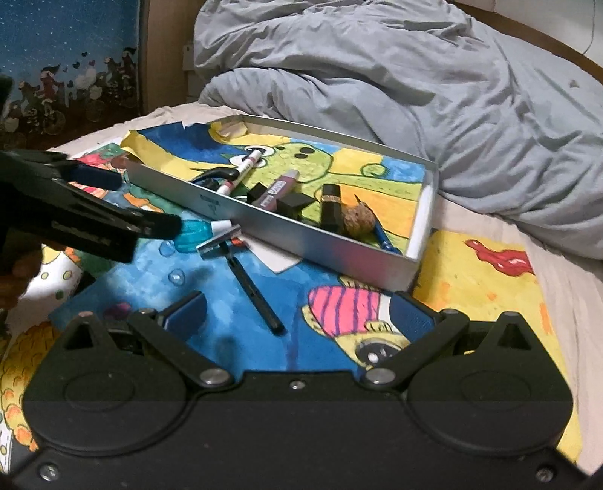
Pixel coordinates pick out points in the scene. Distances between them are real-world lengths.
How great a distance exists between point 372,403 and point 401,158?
0.386 meters

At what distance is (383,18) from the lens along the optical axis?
464 mm

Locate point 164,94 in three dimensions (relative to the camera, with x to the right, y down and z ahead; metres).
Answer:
(-0.634, -0.657, 1.082)

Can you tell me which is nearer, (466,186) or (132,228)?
(132,228)

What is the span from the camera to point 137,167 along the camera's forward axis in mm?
284

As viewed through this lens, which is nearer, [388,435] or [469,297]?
[388,435]

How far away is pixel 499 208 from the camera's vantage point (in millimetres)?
296

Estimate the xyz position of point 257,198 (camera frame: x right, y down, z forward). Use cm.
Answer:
(-4.1, -3.5, 26.4)

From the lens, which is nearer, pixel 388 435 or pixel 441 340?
pixel 388 435

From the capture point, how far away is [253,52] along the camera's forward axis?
0.588 meters

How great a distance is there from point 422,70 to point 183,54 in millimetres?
1159

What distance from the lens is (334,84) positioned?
0.456 meters

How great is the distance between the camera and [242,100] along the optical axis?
59.7cm

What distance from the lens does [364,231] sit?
243 mm

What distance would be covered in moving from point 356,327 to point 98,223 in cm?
17.0

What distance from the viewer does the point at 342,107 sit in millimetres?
419

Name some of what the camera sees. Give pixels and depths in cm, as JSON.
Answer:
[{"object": "white marker", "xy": [241, 172], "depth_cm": 32.5}, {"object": "purple tube", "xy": [277, 186], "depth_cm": 28.6}, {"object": "blue pen", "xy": [384, 238], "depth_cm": 24.2}, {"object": "razor", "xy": [250, 288], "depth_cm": 19.0}, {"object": "black lipstick", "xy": [331, 201], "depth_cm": 26.1}, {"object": "blue painting", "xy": [211, 286], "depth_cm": 19.4}]

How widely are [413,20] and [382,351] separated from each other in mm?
626
